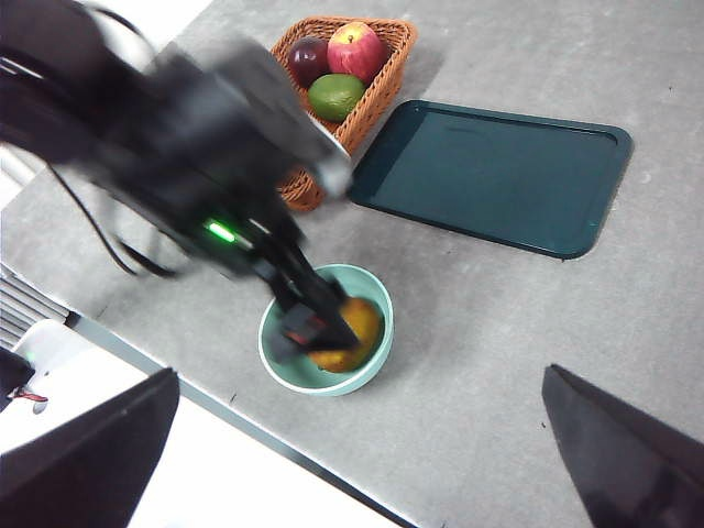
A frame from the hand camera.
### What's the depth to the brown wicker basket located at (363, 109)? [cm] Digits only.
54.9

### From the image, estimate how long the dark green rectangular tray located at (495, 176) really is. [cm] Digits only.
27.0

### Out of the bowl located at (308, 376) and the dark green rectangular tray located at (495, 176), which is closer in?
bowl

